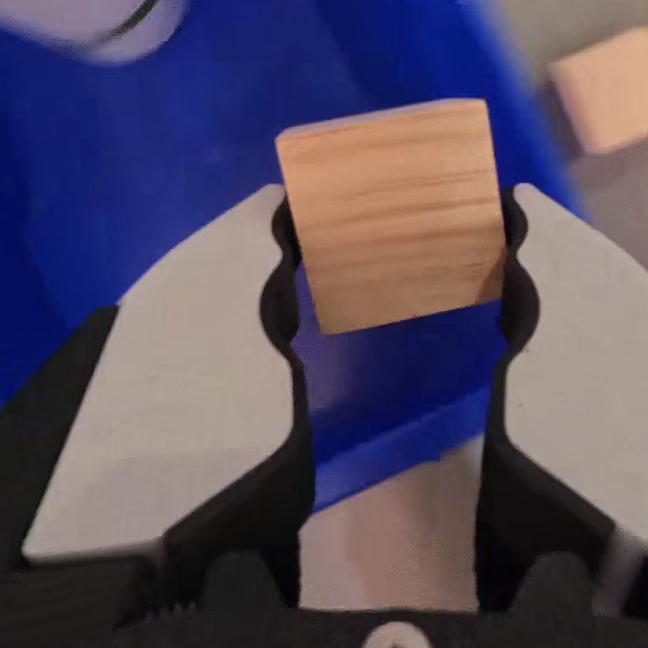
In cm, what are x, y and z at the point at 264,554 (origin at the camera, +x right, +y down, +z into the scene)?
(-0.6, 2.7, 8.0)

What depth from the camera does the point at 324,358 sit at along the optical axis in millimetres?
279

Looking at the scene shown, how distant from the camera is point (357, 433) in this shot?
0.25 metres

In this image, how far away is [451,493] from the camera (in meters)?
0.28

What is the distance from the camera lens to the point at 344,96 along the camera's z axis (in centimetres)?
26.0

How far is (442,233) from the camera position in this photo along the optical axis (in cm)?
11.1

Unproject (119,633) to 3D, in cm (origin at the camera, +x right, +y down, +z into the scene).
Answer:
(-1.6, 2.5, 5.8)

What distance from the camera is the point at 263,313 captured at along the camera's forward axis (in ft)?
0.31

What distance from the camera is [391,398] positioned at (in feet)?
0.90

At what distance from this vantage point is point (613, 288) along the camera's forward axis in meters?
0.09

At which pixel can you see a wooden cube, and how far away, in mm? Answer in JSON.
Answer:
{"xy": [391, 214], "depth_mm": 110}
